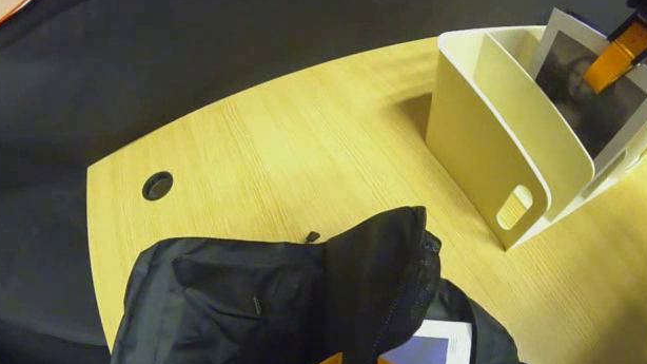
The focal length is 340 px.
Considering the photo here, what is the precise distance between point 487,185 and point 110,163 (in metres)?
0.627

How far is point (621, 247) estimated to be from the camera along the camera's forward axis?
13.68 inches

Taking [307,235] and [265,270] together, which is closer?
[265,270]

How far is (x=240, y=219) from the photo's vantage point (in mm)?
437

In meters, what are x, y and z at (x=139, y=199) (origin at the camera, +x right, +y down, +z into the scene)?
(-0.295, 0.022, 0.484)

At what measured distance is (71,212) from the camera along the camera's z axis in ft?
1.763

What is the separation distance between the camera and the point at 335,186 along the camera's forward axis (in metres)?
0.454

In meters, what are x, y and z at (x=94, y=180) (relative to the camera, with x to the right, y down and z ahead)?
(-0.431, -0.021, 0.530)

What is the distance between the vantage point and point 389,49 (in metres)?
0.639

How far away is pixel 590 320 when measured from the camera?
294 mm

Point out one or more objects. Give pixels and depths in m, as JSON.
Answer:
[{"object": "black schoolbag", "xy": [239, 319], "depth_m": 0.296}, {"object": "bookshelf", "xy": [487, 129], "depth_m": 0.326}, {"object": "worktop", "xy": [313, 150], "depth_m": 0.498}]

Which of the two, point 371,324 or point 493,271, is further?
point 493,271

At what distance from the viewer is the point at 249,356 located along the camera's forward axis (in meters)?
0.273

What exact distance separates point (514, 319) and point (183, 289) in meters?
0.374

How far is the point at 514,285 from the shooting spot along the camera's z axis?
34.0 centimetres

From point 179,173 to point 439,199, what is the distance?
39.2 centimetres

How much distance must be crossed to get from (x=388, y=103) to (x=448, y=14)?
10.85 inches

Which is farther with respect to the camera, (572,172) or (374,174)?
(374,174)
